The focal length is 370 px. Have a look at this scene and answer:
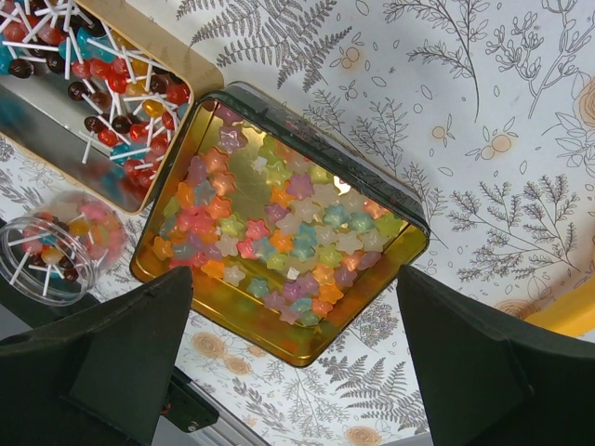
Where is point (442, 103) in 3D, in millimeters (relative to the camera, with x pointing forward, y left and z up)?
(241, -96, 82)

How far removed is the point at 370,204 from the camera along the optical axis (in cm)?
27.4

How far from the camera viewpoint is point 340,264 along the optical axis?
1.006ft

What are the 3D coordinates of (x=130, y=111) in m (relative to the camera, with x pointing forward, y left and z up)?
(0.282, 0.130, 0.089)

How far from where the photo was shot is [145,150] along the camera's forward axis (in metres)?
0.28

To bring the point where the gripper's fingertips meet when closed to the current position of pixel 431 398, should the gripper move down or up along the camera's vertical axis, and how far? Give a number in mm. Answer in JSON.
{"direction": "down", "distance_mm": 33}

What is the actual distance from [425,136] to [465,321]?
0.19m

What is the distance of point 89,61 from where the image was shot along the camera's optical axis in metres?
0.26

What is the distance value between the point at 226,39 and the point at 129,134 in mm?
107

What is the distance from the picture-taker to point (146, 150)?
0.28m

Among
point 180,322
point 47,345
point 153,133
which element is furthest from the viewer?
point 153,133

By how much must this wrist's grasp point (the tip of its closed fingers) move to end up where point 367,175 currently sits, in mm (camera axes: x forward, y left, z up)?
(95, -48, 54)

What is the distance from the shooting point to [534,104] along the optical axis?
231mm

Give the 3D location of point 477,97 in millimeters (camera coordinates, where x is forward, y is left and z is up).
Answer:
(235, -117, 84)

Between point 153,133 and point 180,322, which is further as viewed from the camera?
point 153,133

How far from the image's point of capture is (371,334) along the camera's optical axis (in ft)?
1.15

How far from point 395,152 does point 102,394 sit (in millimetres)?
233

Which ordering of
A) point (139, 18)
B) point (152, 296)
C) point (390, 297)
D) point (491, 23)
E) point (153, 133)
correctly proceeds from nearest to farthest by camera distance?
point (152, 296) → point (491, 23) → point (139, 18) → point (153, 133) → point (390, 297)

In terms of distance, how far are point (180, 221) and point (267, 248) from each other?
3.00 inches

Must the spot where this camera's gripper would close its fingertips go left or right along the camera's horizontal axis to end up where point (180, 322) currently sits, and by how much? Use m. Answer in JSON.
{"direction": "left", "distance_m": 0.041}

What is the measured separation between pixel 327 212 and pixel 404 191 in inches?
2.36

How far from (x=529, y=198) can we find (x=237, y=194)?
21.9 centimetres

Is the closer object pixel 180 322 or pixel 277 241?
pixel 180 322

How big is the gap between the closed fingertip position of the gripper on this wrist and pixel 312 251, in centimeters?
15.8

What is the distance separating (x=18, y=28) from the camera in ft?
0.84

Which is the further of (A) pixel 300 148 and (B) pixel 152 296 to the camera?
(A) pixel 300 148

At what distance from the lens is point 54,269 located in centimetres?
32.8
